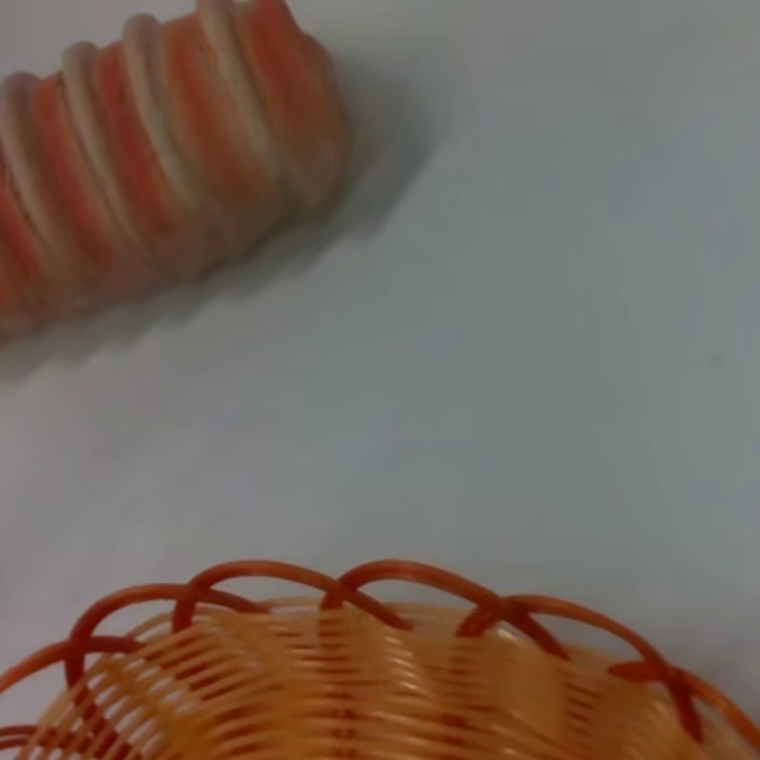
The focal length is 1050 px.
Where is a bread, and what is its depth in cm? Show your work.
Pixel: (115, 141)
Edges: (78, 43), (164, 285)
Size in pixels = √((164 − 78)² + (285 − 43)²) = 257 px
Actual size ≈ 6.3 cm
Depth = focal length × actual size / size in pixels = 1050 × 6.3 / 257 = 25.7 cm
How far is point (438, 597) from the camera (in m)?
0.233
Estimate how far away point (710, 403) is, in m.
0.238
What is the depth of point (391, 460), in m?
0.252
